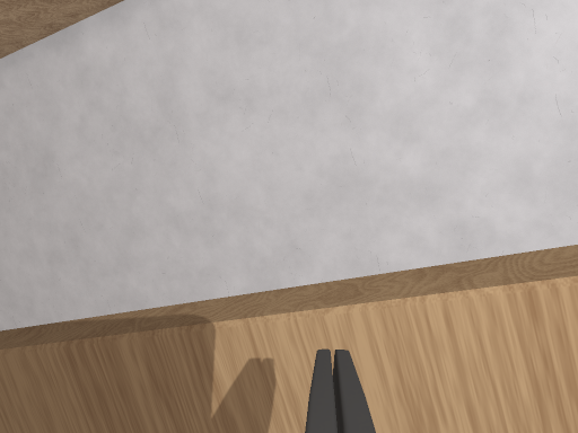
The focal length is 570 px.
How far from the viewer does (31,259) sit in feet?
3.74

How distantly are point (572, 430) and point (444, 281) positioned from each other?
0.177ft

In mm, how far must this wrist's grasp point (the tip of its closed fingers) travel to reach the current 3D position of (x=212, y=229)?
837

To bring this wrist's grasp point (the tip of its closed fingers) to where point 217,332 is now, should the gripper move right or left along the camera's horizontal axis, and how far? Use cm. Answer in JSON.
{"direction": "left", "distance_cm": 3.5}

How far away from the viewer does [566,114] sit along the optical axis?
27.60 inches

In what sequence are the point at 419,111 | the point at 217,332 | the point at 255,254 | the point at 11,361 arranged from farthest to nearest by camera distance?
1. the point at 255,254
2. the point at 419,111
3. the point at 11,361
4. the point at 217,332

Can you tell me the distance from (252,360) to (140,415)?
6.3 centimetres

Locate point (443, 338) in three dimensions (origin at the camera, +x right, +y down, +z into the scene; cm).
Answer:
(4.6, 3.6, 16.8)

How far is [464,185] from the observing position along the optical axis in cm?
77.2

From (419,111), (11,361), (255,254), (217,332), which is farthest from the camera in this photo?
(255,254)

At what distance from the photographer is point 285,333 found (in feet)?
0.62

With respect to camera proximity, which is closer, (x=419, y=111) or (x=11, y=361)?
(x=11, y=361)

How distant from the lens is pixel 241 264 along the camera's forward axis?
0.95m

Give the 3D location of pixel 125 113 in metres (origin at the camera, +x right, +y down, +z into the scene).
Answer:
(-0.274, -0.174, 0.955)

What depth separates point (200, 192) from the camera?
37.01 inches

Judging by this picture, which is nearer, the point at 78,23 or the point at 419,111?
the point at 419,111

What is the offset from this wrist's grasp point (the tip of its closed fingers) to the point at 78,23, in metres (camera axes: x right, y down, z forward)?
(-0.359, -0.353, 0.818)

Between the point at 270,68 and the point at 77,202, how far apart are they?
465mm

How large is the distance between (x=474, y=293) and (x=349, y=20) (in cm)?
67.5

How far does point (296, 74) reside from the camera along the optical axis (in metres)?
0.82

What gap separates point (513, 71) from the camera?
2.332 ft

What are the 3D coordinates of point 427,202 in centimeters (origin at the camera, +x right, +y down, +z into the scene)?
(19.4, -2.0, 79.8)

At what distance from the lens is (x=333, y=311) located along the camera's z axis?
18.1 centimetres

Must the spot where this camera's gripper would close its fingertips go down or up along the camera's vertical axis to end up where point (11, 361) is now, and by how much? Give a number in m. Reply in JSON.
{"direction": "down", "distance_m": 0.032}

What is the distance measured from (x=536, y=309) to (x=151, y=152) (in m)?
0.86

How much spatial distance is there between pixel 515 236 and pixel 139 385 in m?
0.65
